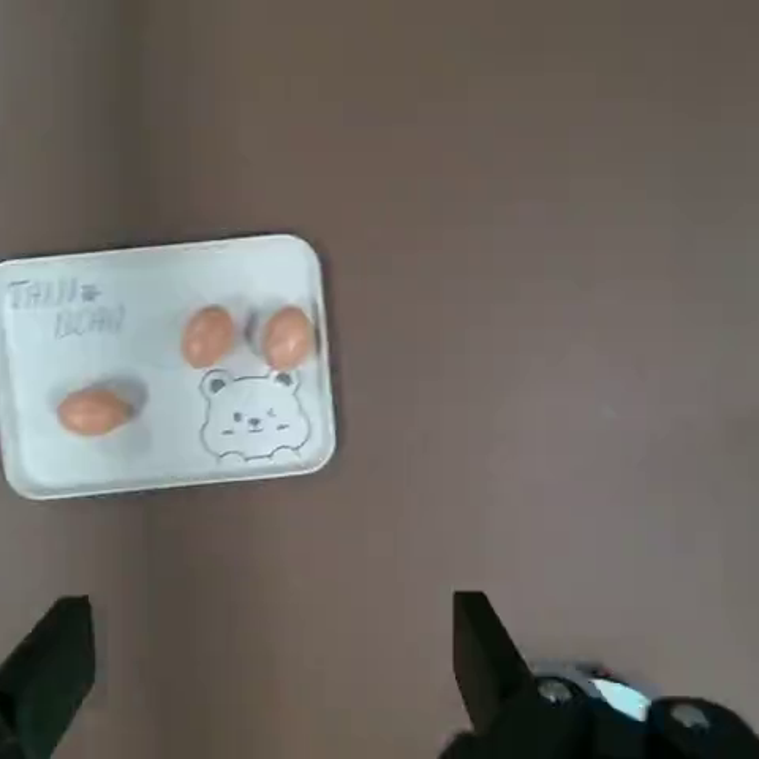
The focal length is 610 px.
- sideways move needed to align with the cream-white tray at (144, 459)? In centimeters, please. Use signs: + is right.
= -15.0
- Compute the distance along the gripper's forward axis from the finger tips to the cream-white tray at (144, 459). In centimeters, please.
= 41.5
